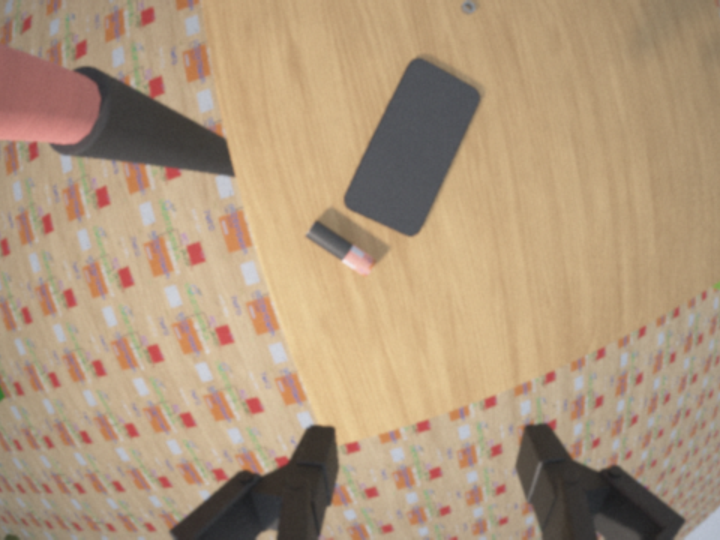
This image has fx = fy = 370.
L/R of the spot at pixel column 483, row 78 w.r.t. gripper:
right
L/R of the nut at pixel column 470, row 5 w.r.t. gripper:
right
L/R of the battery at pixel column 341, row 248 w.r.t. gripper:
left
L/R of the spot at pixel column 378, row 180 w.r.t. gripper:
left
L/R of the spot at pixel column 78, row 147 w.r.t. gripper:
left
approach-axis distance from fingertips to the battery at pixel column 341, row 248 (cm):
21.4
